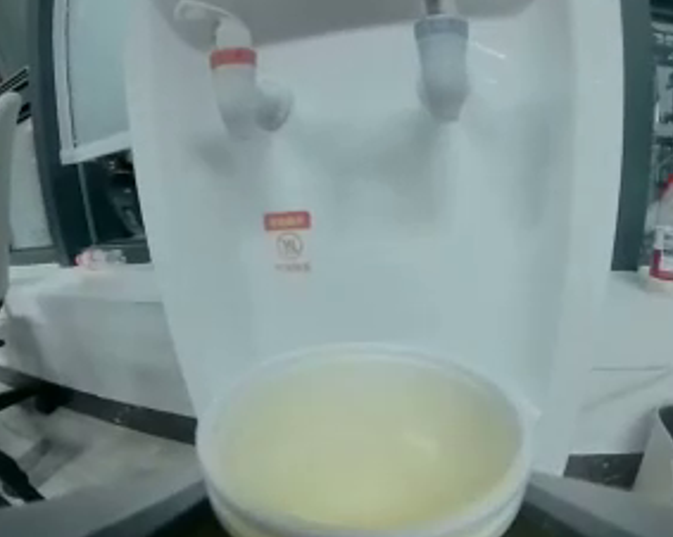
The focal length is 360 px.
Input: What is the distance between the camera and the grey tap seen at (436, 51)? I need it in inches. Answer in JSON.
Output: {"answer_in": 5.7}
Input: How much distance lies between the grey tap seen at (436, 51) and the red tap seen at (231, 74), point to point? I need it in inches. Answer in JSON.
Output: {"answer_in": 4.0}
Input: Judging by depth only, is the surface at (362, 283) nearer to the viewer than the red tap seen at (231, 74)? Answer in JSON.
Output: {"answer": false}
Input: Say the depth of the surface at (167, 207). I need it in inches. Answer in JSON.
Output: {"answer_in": 9.1}
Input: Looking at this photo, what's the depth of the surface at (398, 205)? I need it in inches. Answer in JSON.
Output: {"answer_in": 8.5}
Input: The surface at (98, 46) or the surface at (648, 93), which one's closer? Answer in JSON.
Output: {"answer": "surface at (648, 93)"}
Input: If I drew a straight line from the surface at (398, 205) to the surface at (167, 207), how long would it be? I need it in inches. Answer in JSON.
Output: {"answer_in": 5.9}
